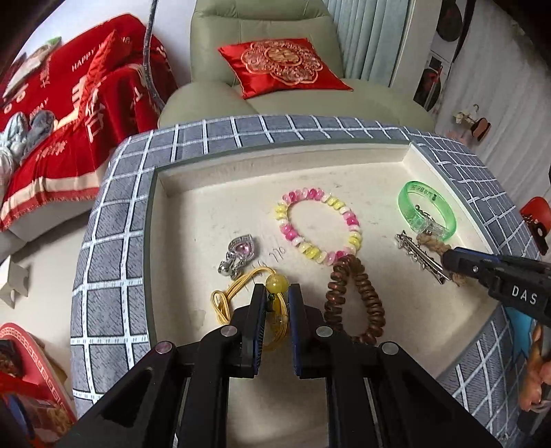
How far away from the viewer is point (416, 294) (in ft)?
0.445

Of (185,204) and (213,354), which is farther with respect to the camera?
(185,204)

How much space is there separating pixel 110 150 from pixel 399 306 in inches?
30.88

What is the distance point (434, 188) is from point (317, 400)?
247mm

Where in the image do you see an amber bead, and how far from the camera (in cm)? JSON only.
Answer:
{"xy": [276, 283], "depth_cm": 12.1}

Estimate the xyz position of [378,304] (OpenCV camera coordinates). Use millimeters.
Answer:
(63, 43, 118)

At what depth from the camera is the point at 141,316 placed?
11.7cm

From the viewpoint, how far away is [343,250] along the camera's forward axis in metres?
0.150

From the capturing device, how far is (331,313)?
4.54 inches

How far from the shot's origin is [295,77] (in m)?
0.579

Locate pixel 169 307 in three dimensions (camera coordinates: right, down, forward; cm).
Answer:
(-6.6, 4.4, 11.3)

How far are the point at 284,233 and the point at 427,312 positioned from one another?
13.0cm

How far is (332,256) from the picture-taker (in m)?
0.143

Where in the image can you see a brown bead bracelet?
(355, 300)

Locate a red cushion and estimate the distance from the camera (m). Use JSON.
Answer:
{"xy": [279, 65], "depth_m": 0.566}

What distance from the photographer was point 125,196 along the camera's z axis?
0.168 m

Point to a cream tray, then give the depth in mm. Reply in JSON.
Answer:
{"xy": [344, 162], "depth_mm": 209}

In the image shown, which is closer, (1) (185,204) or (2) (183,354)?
(2) (183,354)

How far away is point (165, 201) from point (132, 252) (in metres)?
0.051

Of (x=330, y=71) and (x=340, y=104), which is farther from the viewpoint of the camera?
(x=330, y=71)

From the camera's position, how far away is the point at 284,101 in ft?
1.760

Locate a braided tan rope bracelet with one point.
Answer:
(436, 243)

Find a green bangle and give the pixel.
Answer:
(427, 210)
